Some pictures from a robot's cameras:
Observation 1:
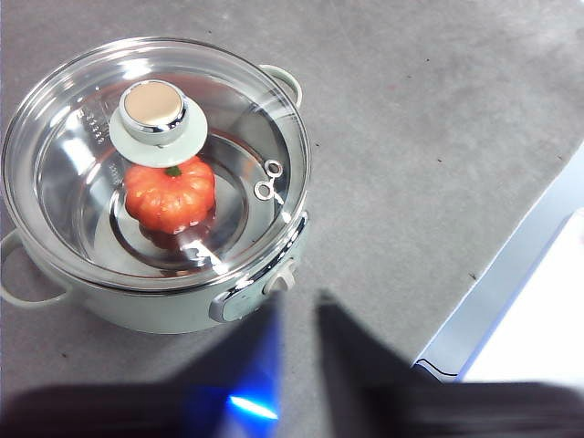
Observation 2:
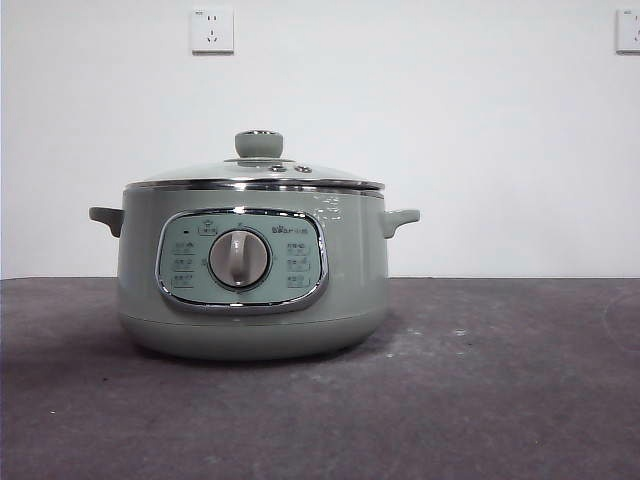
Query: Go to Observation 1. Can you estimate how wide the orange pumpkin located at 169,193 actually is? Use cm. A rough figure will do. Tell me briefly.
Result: Something like 5 cm.
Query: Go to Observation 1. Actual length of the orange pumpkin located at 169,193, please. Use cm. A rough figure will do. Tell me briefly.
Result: 8 cm.
